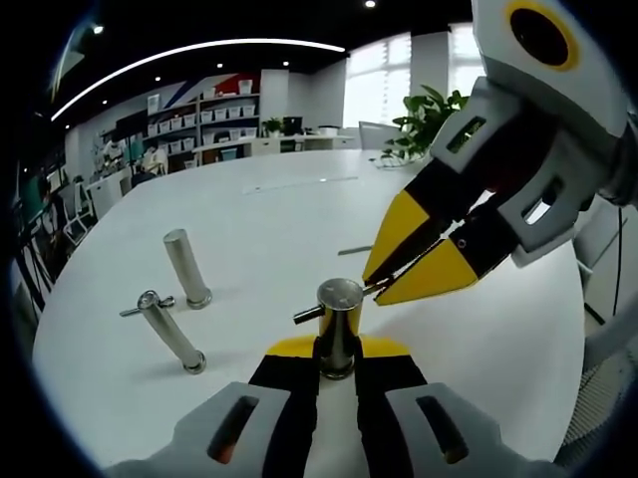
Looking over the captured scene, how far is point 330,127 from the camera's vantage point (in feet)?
11.51

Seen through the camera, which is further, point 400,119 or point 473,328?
point 400,119

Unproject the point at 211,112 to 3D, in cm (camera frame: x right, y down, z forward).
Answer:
(-266.4, -293.1, 342.9)

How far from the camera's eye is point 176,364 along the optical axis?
9.8 centimetres

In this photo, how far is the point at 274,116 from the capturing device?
430.6 centimetres

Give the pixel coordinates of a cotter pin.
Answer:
[306,314]

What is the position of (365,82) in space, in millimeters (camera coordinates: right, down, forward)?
(617, -3026, 3051)

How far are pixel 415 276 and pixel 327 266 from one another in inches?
5.14

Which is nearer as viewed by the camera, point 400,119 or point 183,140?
point 400,119

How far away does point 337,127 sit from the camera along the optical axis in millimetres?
3677

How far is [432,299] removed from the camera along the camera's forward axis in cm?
16.8

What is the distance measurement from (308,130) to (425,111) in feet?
11.00

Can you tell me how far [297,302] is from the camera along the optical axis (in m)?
0.16

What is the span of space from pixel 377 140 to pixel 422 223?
1.41 m

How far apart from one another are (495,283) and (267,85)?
5.71m

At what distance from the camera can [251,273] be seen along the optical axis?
19.1 cm

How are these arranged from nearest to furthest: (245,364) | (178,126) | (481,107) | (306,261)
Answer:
(481,107) → (245,364) → (306,261) → (178,126)

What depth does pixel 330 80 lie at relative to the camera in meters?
3.82
